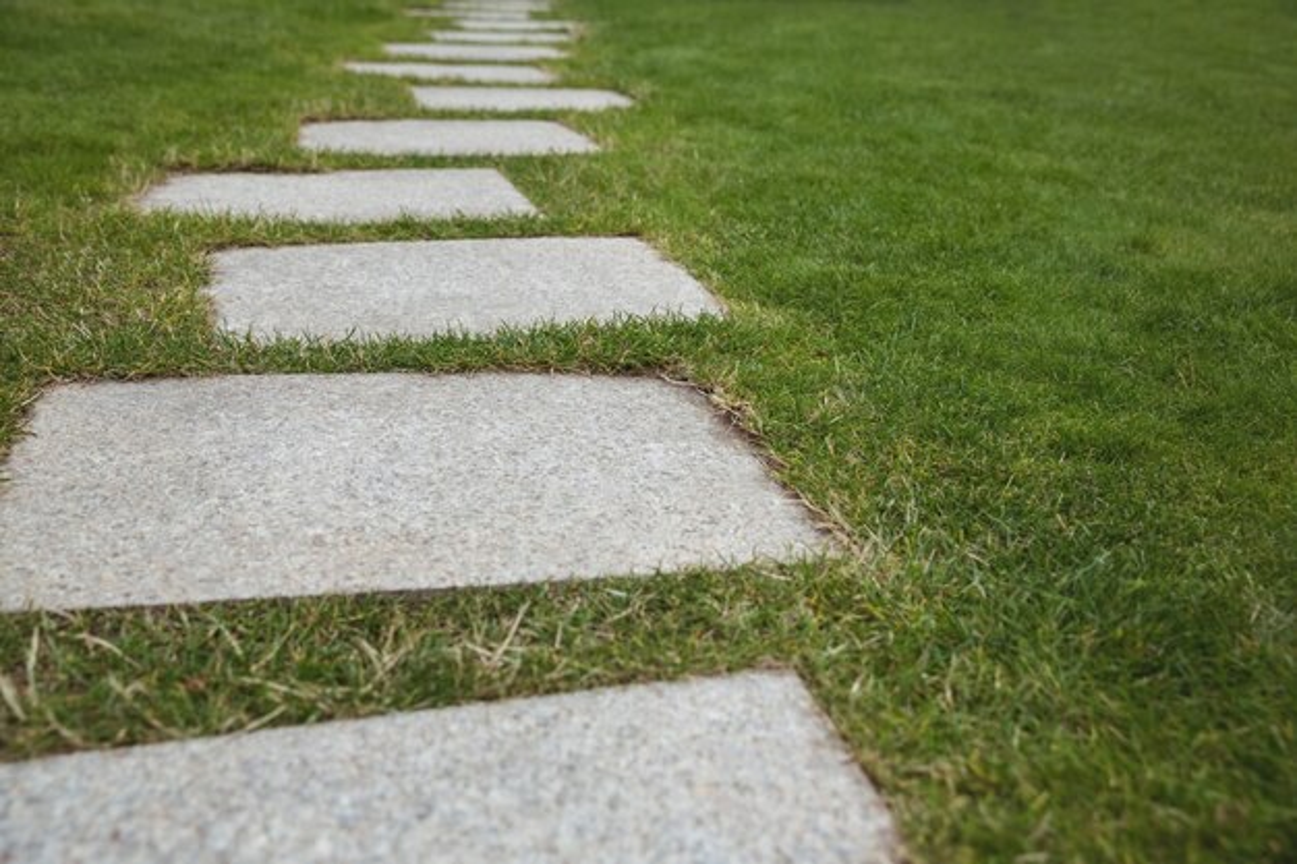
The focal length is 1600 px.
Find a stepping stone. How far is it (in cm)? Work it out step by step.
Position in the image: (448, 284)
Edge pixels: (212, 293), (697, 284)
Size in the image = √((697 − 212)² + (293 − 284)²) = 485 px
True size ≈ 59.0 cm
Depth = focal length × true size ÷ size in the image = 1600 × 59.0 ÷ 485 = 194.6 cm
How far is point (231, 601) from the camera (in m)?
1.363
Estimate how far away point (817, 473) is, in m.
1.571
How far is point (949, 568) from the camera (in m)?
1.454
